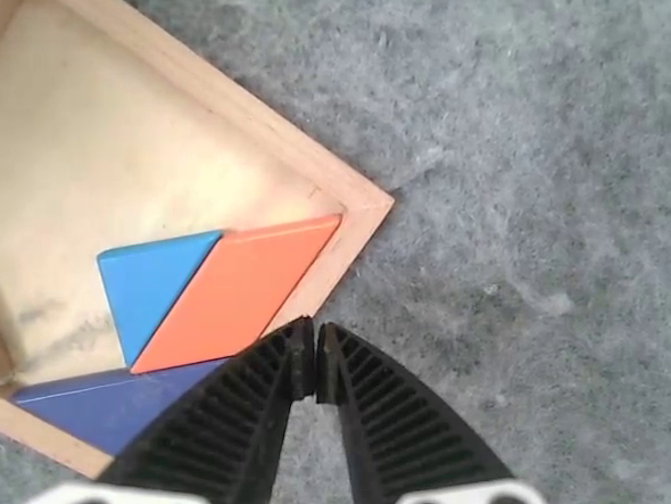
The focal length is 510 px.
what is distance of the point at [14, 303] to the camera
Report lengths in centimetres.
I'd say 15.2 centimetres.
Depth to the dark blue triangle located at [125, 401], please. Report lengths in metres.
The dark blue triangle located at [125, 401] sits about 0.154 metres away.
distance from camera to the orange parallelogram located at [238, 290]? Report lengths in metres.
Roughly 0.150 metres from the viewpoint.
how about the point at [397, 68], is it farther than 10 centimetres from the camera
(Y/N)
Y
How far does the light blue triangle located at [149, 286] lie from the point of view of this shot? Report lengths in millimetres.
Roughly 147 millimetres from the viewpoint.
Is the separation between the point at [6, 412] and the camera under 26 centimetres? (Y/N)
Y
